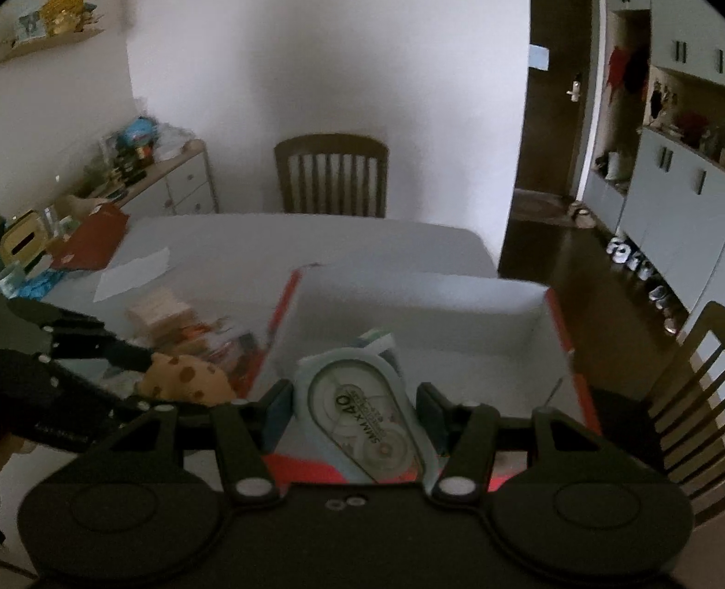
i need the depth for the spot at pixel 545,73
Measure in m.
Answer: 2.10
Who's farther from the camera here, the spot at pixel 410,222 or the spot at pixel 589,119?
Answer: spot at pixel 589,119
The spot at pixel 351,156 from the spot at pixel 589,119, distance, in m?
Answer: 2.34
